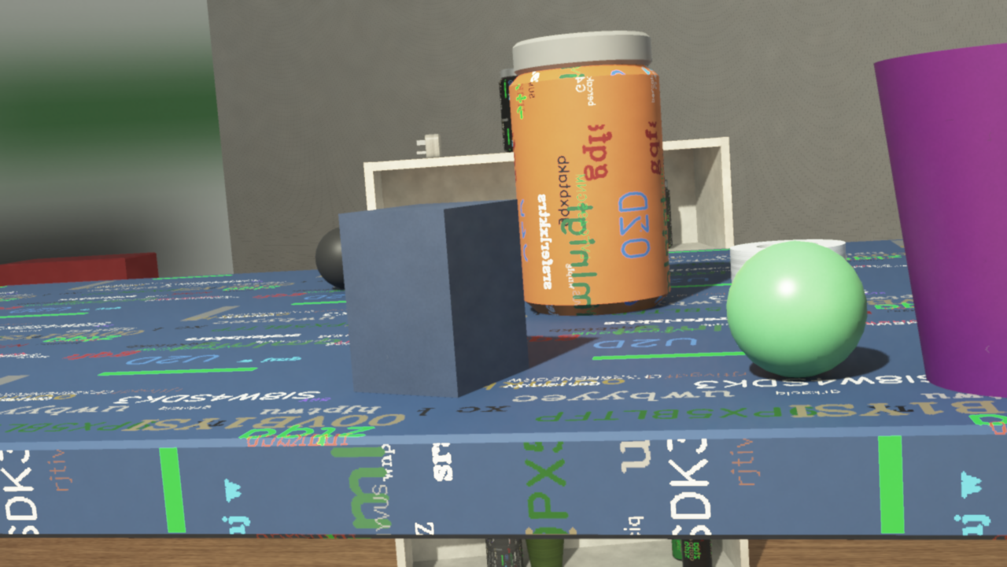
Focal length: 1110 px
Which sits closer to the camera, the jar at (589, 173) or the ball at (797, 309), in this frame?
It looks like the ball is nearer.
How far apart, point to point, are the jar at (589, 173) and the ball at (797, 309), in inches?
Estimated: 7.4 in.
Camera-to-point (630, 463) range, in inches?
11.7 in or so.
